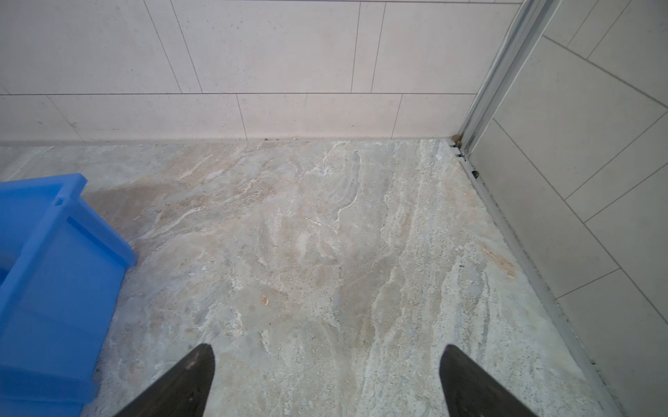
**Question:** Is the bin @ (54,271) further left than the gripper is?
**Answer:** Yes.

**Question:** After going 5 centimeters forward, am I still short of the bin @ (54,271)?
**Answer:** Yes.

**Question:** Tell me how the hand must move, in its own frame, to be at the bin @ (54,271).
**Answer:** 24.1 centimeters to the left, 4.4 centimeters down and 10.0 centimeters forward.

